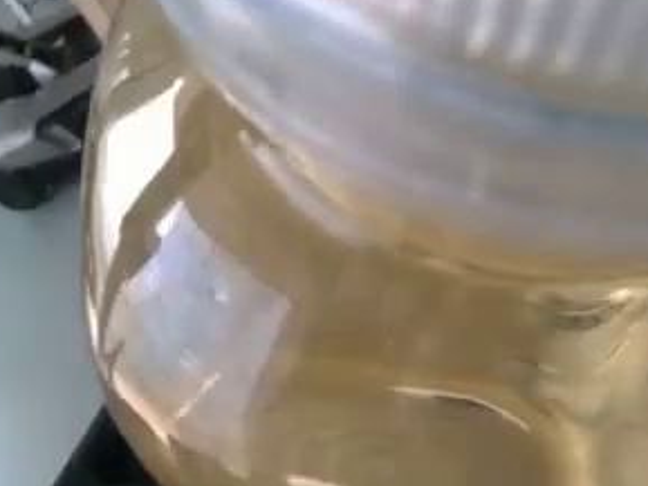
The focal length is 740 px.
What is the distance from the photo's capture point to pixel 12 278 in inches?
75.08

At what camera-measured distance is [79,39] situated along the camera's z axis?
2.069 meters

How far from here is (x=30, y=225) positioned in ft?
6.659

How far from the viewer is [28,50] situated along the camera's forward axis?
78.81 inches

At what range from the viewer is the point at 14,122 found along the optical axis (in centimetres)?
191.9

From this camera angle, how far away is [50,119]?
1.906m

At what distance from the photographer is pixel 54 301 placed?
5.921 feet

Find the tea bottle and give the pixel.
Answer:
[539, 368]

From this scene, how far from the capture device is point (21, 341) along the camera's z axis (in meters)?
1.750
